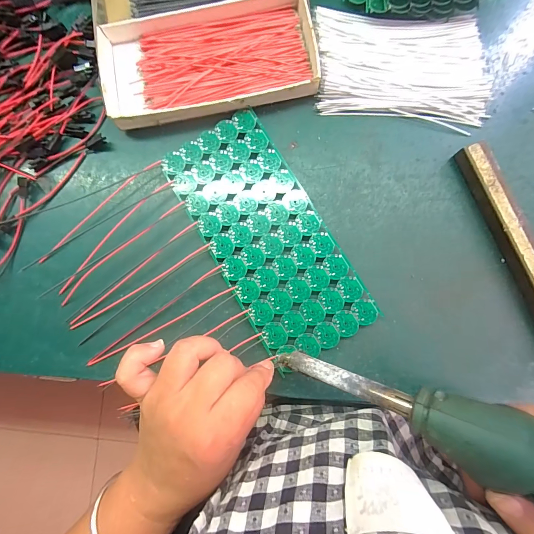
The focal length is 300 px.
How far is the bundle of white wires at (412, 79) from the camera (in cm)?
27.2
